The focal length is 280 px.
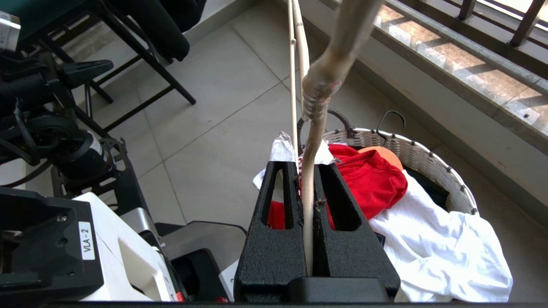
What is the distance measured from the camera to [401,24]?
0.73 meters

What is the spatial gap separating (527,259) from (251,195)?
74.7 cm

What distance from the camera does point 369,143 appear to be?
58.0 cm

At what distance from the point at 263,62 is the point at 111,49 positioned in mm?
718

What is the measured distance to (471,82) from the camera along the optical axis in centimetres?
60.0

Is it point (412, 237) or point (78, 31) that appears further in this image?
point (78, 31)

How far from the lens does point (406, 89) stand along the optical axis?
820mm

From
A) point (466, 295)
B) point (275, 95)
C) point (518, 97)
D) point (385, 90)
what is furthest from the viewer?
point (275, 95)

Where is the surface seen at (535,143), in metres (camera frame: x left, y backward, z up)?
(-0.504, -0.530, 0.022)

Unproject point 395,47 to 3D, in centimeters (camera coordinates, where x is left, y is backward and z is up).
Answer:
(-32.3, -73.8, 28.7)

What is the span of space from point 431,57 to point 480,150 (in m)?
0.27

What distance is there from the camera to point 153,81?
143.7cm

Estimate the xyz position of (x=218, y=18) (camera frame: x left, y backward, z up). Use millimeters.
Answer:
(288, -1421, 698)

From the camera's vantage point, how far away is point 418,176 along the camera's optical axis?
53.6cm

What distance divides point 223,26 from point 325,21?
662 mm

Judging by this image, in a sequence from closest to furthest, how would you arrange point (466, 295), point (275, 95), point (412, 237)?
point (466, 295) < point (412, 237) < point (275, 95)

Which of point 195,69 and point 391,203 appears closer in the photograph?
point 391,203

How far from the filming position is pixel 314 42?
3.945 ft

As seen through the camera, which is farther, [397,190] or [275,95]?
[275,95]

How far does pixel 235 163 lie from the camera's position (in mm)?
1037

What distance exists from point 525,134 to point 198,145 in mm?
1005

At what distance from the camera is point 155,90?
1.41 metres

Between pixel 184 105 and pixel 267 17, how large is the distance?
60.1cm
